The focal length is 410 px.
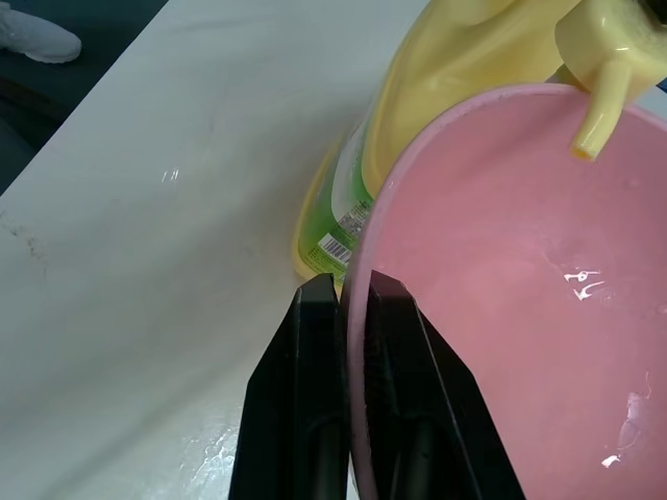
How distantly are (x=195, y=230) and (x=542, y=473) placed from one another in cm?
23.9

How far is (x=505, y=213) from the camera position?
135 mm

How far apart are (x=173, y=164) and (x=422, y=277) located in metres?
0.230

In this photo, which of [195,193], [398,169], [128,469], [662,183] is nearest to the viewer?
[398,169]

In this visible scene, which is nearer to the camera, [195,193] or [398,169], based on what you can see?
[398,169]

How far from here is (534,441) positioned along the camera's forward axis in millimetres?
133

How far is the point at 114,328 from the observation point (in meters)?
0.251

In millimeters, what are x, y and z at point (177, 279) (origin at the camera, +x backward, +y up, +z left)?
(-272, -20, 100)

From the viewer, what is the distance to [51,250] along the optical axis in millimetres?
251

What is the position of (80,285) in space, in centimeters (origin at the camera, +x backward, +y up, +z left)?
(-25.2, -2.2, 15.3)

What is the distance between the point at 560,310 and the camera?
5.71 inches

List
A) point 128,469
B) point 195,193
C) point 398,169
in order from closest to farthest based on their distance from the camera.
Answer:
point 398,169, point 128,469, point 195,193

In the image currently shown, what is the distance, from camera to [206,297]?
27.3 centimetres

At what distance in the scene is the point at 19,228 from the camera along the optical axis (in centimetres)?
24.9

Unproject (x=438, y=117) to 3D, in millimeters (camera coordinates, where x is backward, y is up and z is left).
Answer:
(-85, 28, -23)

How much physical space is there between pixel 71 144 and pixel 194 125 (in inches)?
3.30

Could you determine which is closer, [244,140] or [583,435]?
[583,435]

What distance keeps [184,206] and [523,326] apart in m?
0.232

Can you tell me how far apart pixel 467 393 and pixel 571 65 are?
94 mm

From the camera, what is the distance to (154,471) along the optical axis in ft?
0.769

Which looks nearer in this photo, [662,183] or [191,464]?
[662,183]

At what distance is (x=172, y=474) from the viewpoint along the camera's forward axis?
236 mm
